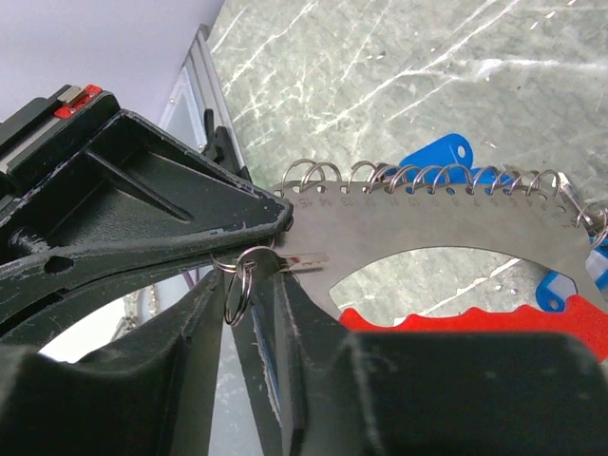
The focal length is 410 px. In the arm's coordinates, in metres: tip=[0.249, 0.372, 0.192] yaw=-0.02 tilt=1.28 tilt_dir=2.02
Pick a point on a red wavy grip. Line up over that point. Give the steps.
Red wavy grip: pixel (601, 330)
Where the gripper would land: (505, 282)
Gap right in the image ≈ 0.064 m
Gap up in the image ≈ -0.021 m
Image right, in the arm's axes = (cos(yaw), sin(yaw)) = (cos(-0.02), sin(-0.02)) = (1.000, -0.020)
Image up, in the arm's axes = (-sin(yaw), cos(yaw)) = (0.020, 1.000)
Move = gap right × image right + gap up × image up = 0.064 × (1.000, -0.020) + (-0.021) × (0.020, 1.000) = (0.064, -0.022) m
Goal = tip + move = (0.249, 0.372) + (0.064, -0.022) = (0.313, 0.350) m
Length of the move = √(0.064² + (-0.022)²) = 0.068 m
Lined up before moving (within 0.02 m)? 0.068 ≥ 0.02, so no
